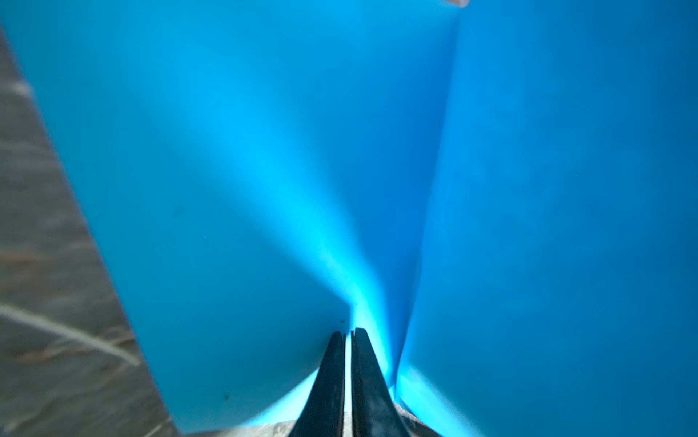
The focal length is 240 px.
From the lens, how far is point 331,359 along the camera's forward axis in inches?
2.95

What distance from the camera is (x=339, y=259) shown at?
80 millimetres

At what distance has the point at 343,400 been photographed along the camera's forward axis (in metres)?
0.07

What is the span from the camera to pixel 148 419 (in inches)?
2.22

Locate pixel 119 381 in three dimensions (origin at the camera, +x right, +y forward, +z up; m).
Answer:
(-0.047, 0.050, -0.033)

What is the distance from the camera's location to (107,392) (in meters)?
0.05

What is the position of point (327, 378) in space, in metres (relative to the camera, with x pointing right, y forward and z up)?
(-0.006, 0.067, -0.044)

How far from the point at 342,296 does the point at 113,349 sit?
5.8cm

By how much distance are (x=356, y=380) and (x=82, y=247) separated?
6.9 centimetres

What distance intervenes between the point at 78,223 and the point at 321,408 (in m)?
0.06

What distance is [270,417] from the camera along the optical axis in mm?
83

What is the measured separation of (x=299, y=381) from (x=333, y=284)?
3.5 cm

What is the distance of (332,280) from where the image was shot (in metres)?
0.08

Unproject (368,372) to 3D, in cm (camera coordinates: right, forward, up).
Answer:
(0.6, 7.2, -4.5)

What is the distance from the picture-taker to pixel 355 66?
6.6 cm

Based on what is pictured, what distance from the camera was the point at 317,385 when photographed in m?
0.06
